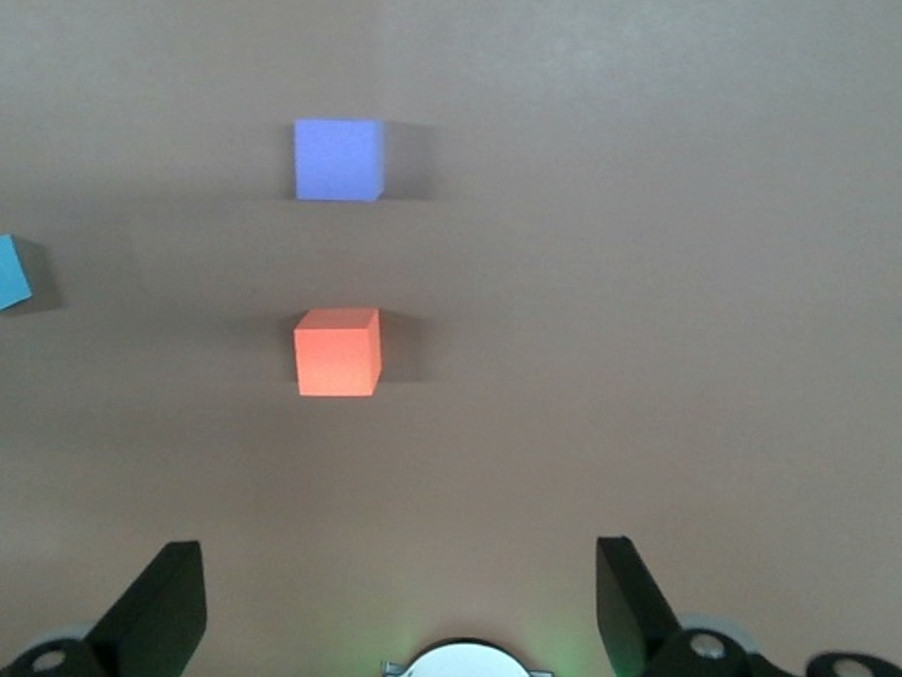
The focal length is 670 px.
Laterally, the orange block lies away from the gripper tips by 7.3 centimeters to the left.
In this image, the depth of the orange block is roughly 55.9 centimeters.
